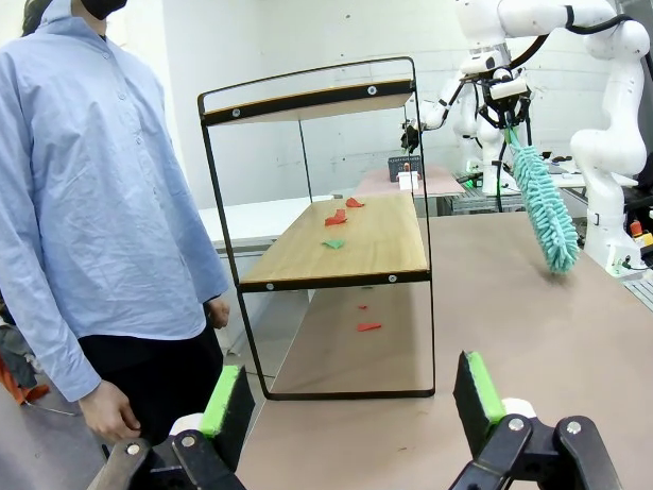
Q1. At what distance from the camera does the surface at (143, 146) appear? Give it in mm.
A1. 607 mm

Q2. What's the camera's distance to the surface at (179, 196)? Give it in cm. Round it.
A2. 70 cm

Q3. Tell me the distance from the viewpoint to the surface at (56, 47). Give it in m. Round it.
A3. 0.45 m

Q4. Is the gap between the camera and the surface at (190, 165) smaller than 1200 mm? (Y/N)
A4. N

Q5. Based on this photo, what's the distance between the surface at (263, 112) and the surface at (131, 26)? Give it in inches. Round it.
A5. 80 in

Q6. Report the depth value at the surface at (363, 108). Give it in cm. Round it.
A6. 37 cm

